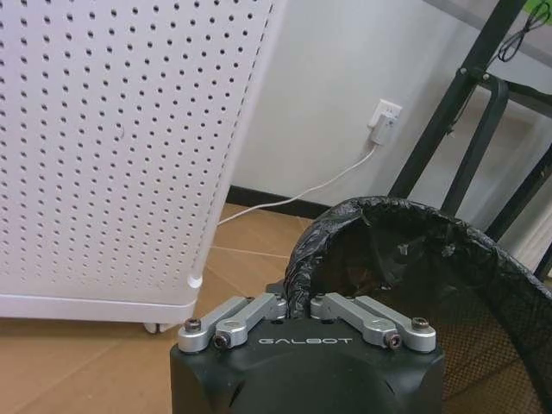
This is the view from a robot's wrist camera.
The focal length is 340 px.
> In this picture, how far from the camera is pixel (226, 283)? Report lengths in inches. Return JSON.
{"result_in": 29.5}
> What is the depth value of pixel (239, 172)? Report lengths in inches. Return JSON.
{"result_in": 39.6}
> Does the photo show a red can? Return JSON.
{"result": false}
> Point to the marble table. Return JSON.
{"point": null}
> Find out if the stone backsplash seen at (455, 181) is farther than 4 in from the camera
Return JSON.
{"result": null}
